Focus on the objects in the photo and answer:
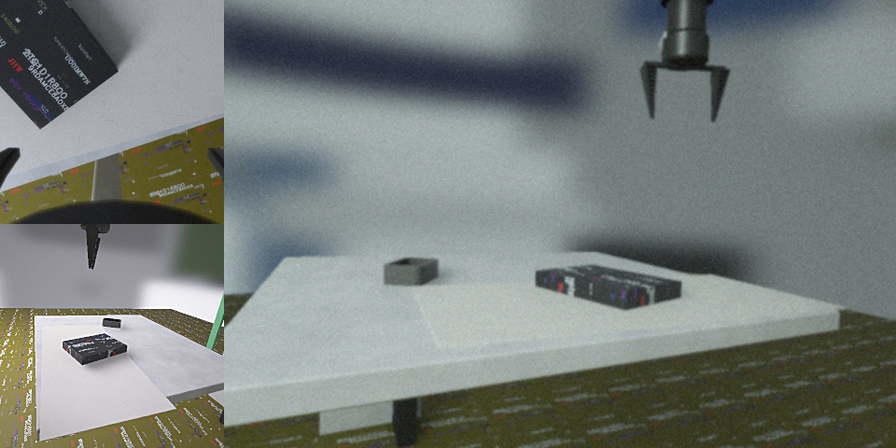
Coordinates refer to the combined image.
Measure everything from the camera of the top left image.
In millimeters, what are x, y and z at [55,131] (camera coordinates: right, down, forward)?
(-81, 28, 411)

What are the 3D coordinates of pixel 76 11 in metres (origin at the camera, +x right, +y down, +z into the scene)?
(-0.044, -0.125, 0.355)

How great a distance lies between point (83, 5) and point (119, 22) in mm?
49

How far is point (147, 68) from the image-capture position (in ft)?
1.25

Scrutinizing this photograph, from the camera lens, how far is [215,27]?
36.2cm

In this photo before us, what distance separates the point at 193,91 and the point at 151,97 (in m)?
0.06

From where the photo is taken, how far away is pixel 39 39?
13.45 inches

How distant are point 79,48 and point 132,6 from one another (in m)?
0.08

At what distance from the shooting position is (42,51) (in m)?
0.35

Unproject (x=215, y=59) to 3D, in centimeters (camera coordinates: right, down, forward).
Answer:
(13.7, -7.0, 37.6)

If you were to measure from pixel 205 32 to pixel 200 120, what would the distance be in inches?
4.81

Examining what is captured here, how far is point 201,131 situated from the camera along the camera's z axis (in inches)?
54.73

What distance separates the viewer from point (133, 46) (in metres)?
0.37

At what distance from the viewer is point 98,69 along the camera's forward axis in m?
0.35

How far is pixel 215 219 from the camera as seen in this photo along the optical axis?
5.168ft

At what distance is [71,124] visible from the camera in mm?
407
